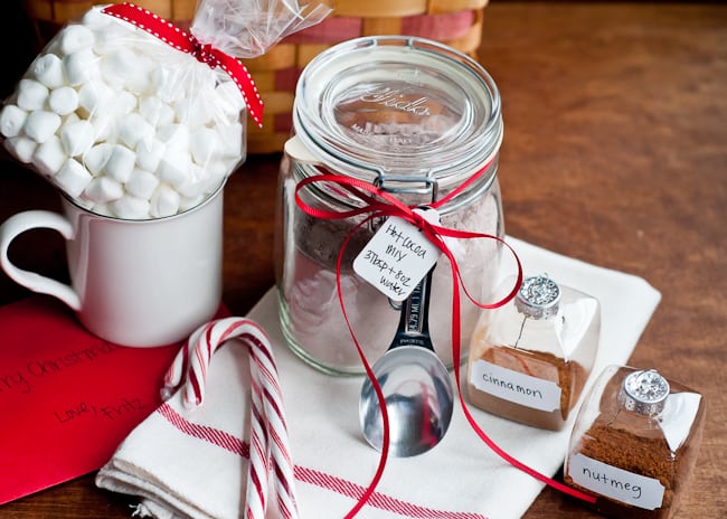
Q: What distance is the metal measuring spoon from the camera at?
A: That's 742 mm.
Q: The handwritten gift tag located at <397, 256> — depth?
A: The camera is 712 mm from the handwritten gift tag located at <397, 256>.
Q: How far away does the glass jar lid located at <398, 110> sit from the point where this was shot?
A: The depth is 744 mm.
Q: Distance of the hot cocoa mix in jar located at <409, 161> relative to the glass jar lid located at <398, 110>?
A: ~49 mm
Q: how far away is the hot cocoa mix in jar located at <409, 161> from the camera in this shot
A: About 704 mm from the camera.
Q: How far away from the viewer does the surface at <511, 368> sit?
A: It's about 733 mm away.
